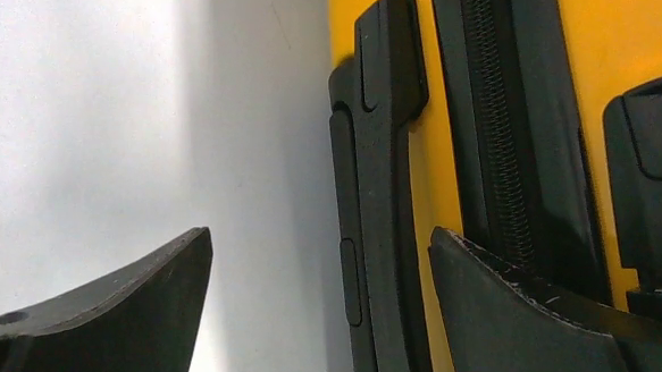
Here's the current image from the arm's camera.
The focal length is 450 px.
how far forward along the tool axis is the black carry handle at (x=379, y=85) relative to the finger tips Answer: about 5 cm
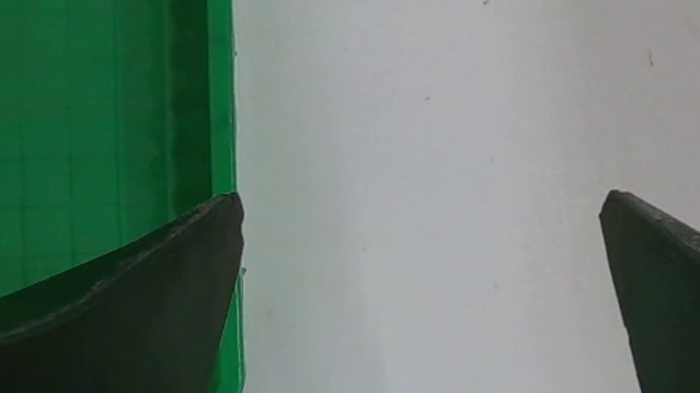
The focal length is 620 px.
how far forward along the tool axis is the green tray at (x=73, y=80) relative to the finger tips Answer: about 17 cm
